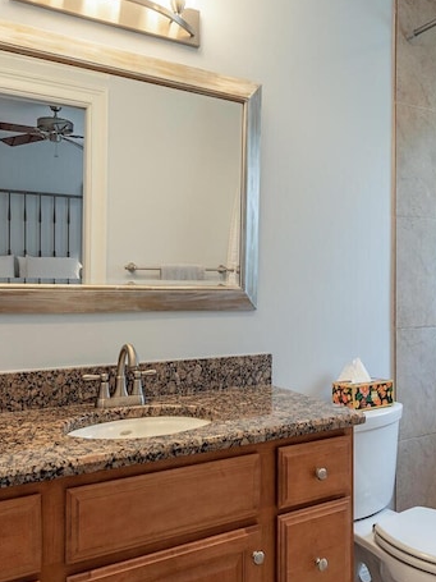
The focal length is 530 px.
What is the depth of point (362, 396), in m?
1.91
